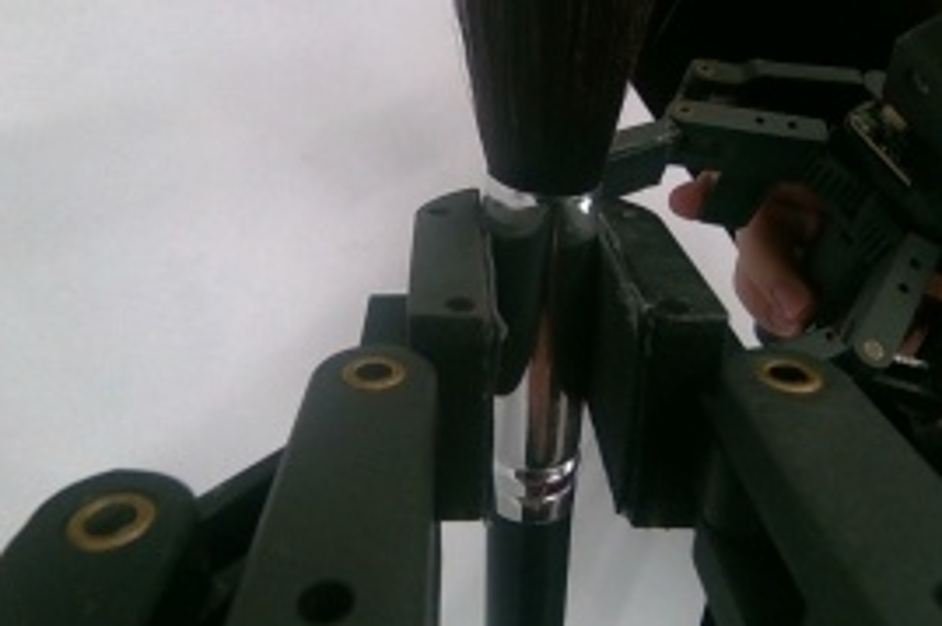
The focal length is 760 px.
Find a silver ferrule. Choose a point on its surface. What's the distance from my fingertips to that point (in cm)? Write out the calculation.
Where the fingertips would meet: pixel (520, 302), depth ~ 11.4 cm
Silver ferrule: pixel (541, 225), depth ~ 9.4 cm
Forward = object depth - fingertip depth = 9.4 - 11.4 = -2.0 cm
Right of the fingertips ~ 0.1 cm
Down from the fingertips ~ -1.1 cm
Distance = sqrt(forward**2 + right**2 + down**2) = sqrt((-2.0)**2 + 0.1**2 + (-1.1)**2) = 2.3 cm
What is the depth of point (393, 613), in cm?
4.8
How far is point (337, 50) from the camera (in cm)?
29.0
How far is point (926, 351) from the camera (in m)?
0.20
